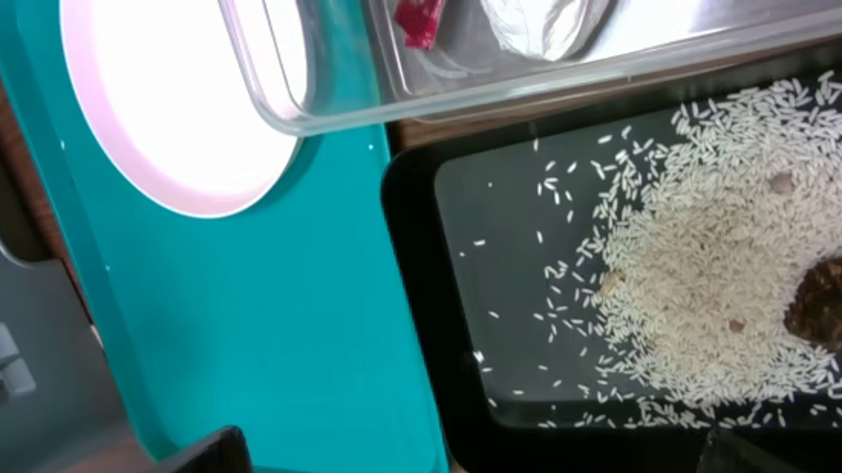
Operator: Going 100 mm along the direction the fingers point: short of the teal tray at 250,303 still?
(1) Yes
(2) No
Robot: (1) Yes
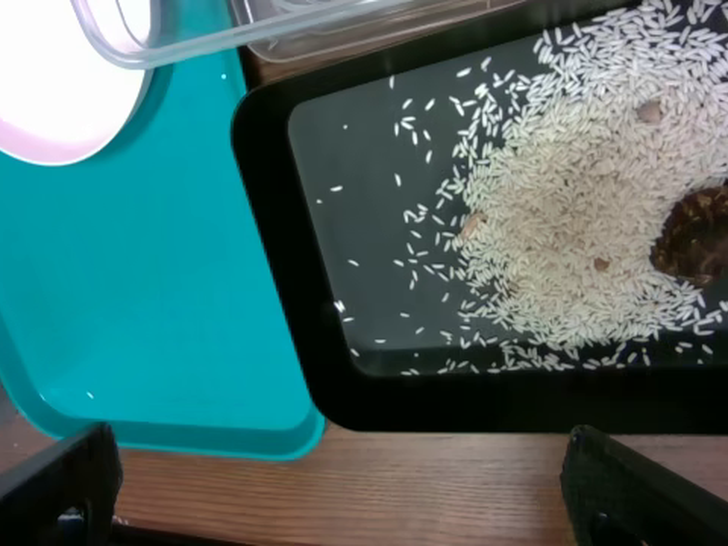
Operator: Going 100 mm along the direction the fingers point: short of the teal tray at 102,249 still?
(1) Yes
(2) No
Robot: (1) Yes
